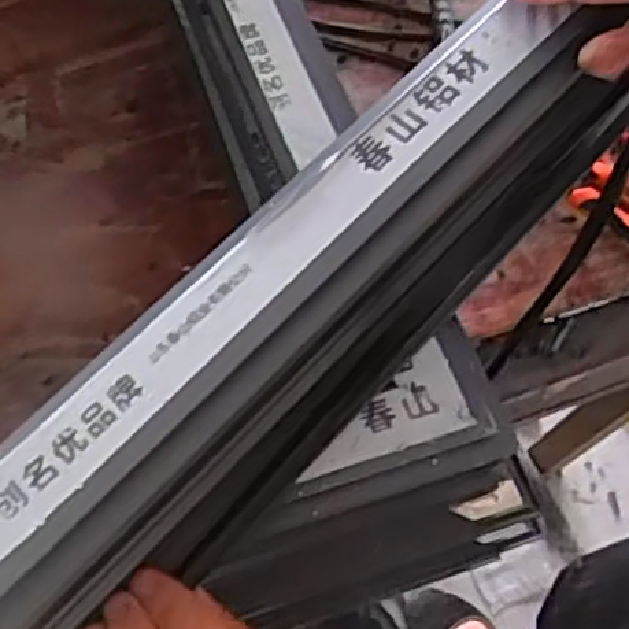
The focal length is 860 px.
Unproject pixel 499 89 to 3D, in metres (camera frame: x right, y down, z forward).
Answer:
(0.071, -0.089, 0.346)

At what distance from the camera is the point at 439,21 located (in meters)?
0.872

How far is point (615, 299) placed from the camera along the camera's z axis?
0.772 metres

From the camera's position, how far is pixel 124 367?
0.285 metres

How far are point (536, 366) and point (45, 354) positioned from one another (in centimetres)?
40.8

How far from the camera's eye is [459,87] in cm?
34.2

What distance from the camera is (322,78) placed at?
44.1 centimetres

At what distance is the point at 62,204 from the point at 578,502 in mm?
1023

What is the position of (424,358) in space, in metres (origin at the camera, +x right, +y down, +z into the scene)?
(0.045, 0.018, 0.380)

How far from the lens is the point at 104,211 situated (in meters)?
0.743

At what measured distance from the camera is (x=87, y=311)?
0.711 meters

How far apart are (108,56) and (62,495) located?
0.662 m

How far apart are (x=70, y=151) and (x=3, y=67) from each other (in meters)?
0.128

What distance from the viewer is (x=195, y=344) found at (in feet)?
0.954

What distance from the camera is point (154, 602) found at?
12.21 inches

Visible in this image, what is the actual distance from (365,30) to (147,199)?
28.7cm

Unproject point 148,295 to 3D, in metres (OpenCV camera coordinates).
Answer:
(-0.146, -0.017, 0.732)

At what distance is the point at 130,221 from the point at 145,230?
1.7 centimetres
